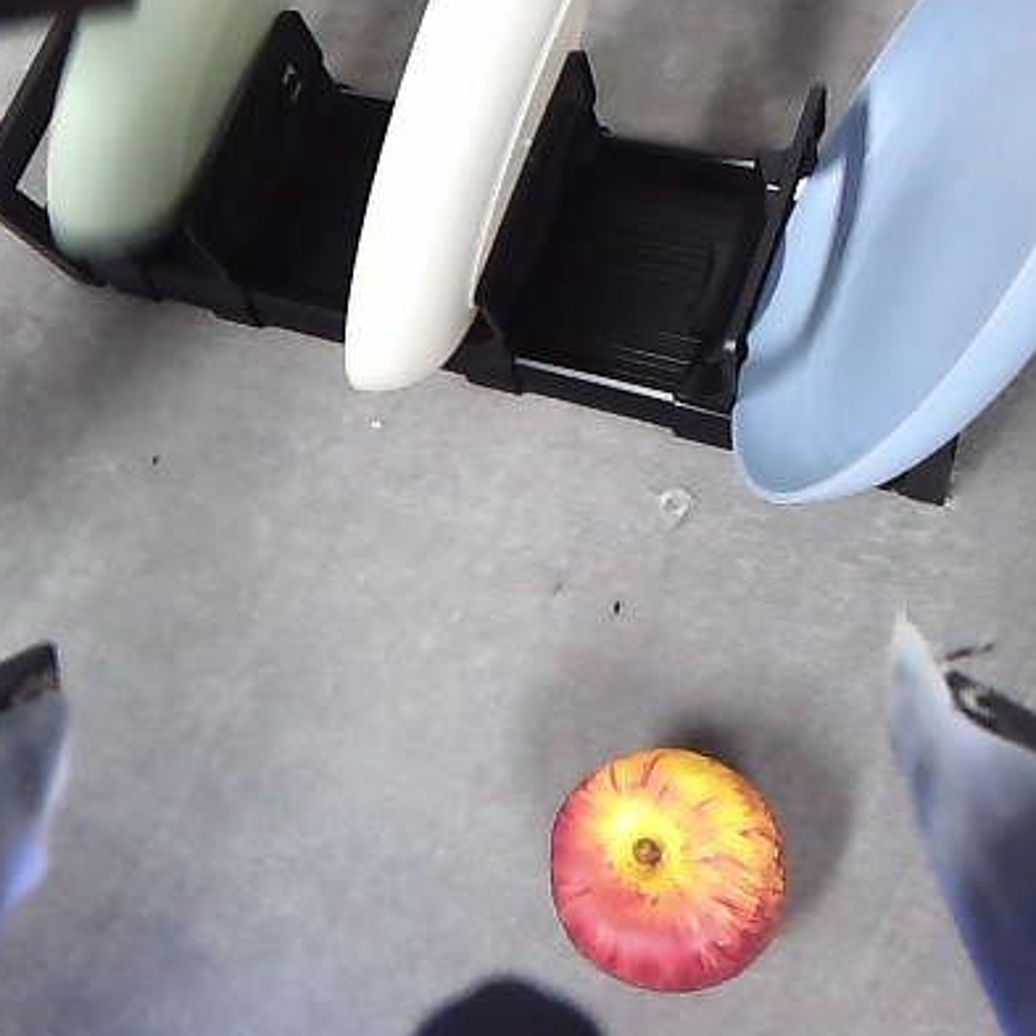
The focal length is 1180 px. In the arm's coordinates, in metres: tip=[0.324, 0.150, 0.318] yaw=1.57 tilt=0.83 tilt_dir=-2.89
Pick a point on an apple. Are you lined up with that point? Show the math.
Apple: pixel (670, 868)
Spot straight below the gripper: (694, 872)
Gap right in the picture ≈ -0.007 m
Gap up in the picture ≈ 0.001 m
Picture right, in the arm's axes = (cos(yaw), sin(yaw)) = (cos(1.57), sin(1.57)) = (0.001, 1.000)
Picture up, in the arm's axes = (-sin(yaw), cos(yaw)) = (-1.000, 0.001)
Move = gap right * picture right + gap up * picture up = -0.007 * (0.001, 1.000) + 0.001 * (-1.000, 0.001) = (-0.001, -0.007) m
New position = tip + move = (0.324, 0.150) + (-0.001, -0.007) = (0.323, 0.143) m
Distance to move = sqrt((-0.001)^2 + (-0.007)^2) = 0.007 m
Lined up (within 0.02 m)? 0.007 < 0.02, so yes
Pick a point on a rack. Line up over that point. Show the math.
Rack: pixel (602, 270)
Spot straight below the gripper: (694, 872)
Gap right in the picture ≈ -0.027 m
Gap up in the picture ≈ 0.236 m
Picture right, in the arm's axes = (cos(yaw), sin(yaw)) = (cos(1.57), sin(1.57)) = (0.001, 1.000)
Picture up, in the arm's axes = (-sin(yaw), cos(yaw)) = (-1.000, 0.001)
Move = gap right * picture right + gap up * picture up = -0.027 * (0.001, 1.000) + 0.236 * (-1.000, 0.001) = (-0.236, -0.027) m
New position = tip + move = (0.324, 0.150) + (-0.236, -0.027) = (0.088, 0.123) m
Distance to move = sqrt((-0.236)^2 + (-0.027)^2) = 0.238 m
Lined up before moving (within 0.02 m)? 0.238 >= 0.02, so no
